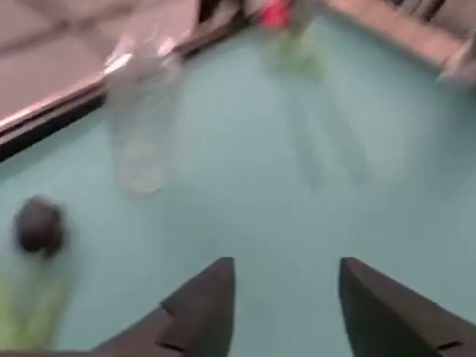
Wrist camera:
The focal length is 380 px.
Q1. Bucketing x into two bins where bin 0 is the left half, which does the leaf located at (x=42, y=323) fall in, column 0 or column 1?
A1. column 0

Q2. Which border of the frame, left or right, lies nearest the leaf?
A2. left

